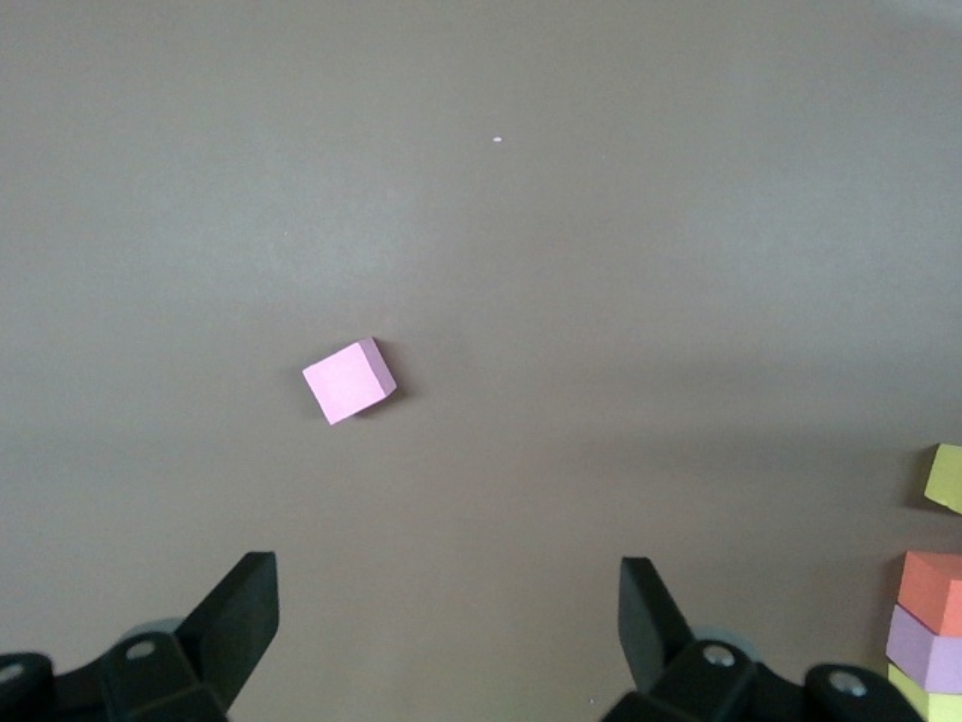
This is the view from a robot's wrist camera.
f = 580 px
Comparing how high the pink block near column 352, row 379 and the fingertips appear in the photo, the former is higher.
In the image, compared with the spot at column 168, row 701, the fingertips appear higher.
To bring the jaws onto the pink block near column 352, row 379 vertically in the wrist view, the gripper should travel 16 millimeters up.
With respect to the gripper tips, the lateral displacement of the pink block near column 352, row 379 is 117 millimeters to the left.
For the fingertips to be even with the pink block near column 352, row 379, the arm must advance 393 millimeters.
